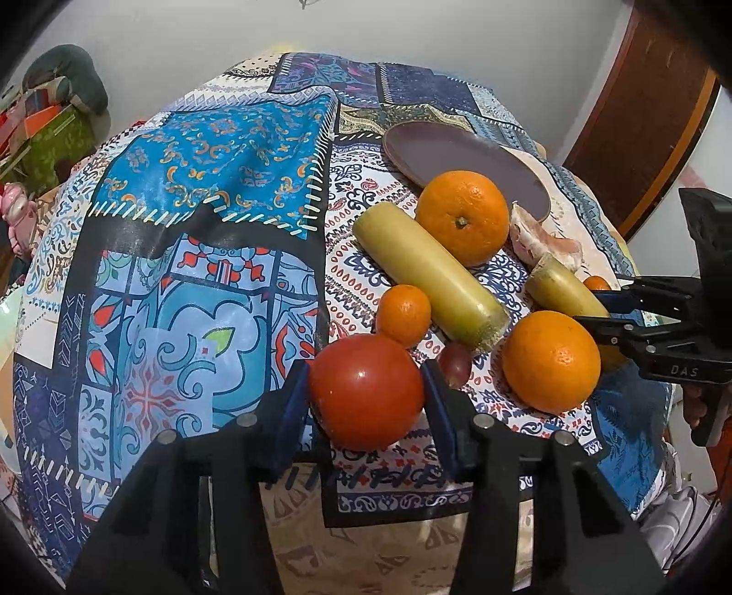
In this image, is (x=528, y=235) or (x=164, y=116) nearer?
(x=528, y=235)

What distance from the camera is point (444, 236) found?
0.172 meters

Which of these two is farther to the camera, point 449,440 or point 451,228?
point 451,228

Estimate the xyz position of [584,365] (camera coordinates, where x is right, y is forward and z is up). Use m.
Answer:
(0.115, 0.112, -0.037)

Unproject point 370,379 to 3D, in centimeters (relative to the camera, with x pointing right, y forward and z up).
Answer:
(0.1, 9.5, -2.9)

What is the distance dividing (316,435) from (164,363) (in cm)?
8.5

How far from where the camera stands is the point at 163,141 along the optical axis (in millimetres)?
180

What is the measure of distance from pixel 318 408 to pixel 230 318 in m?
0.074

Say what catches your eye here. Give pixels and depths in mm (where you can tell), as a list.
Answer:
- patchwork cloth (206,191): 173 mm
- red tomato (367,390): 93 mm
- wooden door (640,115)

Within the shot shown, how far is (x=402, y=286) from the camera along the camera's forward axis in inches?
5.86

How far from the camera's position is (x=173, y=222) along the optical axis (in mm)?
170

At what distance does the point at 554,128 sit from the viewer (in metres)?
1.481

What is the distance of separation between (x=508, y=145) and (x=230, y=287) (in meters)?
0.518

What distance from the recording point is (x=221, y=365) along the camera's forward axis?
0.127 meters

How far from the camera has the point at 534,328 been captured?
131mm

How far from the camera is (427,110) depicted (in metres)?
0.397

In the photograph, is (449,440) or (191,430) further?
(191,430)

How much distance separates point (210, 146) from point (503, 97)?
5.821 feet
